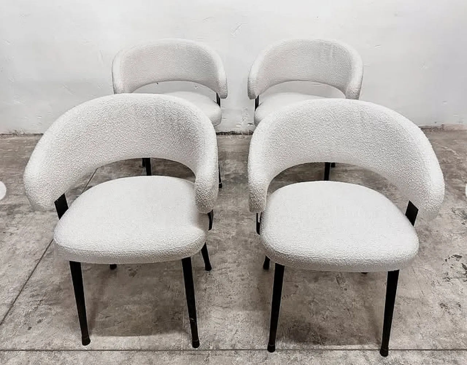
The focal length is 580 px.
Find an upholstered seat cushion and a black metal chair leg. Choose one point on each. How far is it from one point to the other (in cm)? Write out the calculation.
Upholstered seat cushion: at (336, 229), depth ≈ 177.0 cm
Black metal chair leg: at (191, 300), depth ≈ 187.4 cm
Difference in the image plane ≈ 50.7 cm
Depth difference = 187.4 − 177.0 = 10.4 cm
Total distance = √(difference in the image plane² + depth difference²) = √(50.7² + 10.4²) = 51.8 cm
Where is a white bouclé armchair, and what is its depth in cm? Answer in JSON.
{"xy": [341, 205], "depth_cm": 187.4}
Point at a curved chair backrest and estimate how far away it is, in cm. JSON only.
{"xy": [346, 146], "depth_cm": 194.7}
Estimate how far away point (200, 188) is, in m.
1.697
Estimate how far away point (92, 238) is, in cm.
174.3
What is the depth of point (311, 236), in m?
1.743
